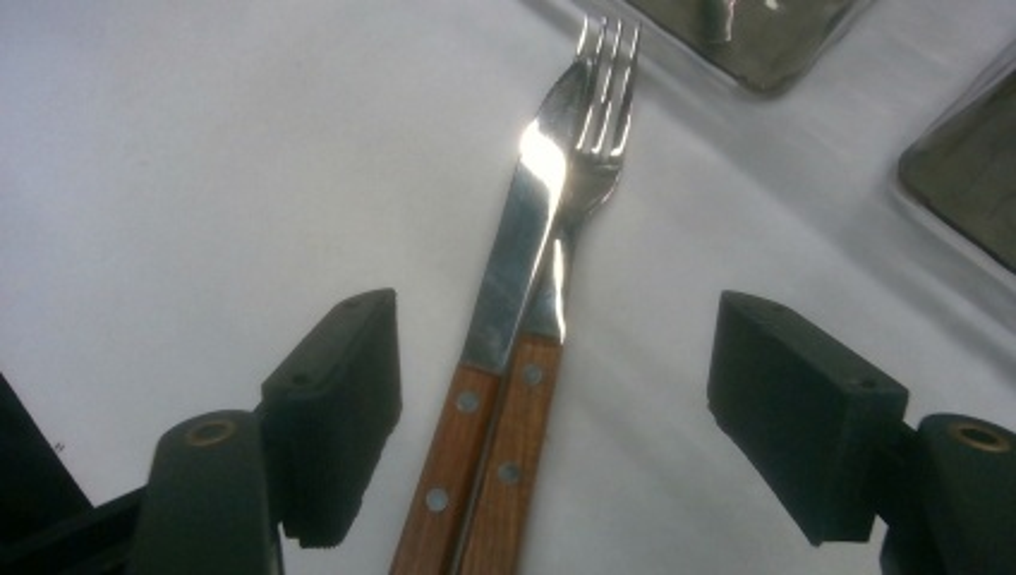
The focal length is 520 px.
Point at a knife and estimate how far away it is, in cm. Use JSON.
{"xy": [439, 509], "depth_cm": 13.9}
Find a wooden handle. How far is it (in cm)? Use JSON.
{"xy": [513, 461], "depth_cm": 13.9}
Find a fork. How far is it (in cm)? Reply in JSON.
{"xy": [492, 547], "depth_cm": 13.5}
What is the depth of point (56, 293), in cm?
17.8
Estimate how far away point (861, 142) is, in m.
0.16
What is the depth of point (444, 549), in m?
0.14
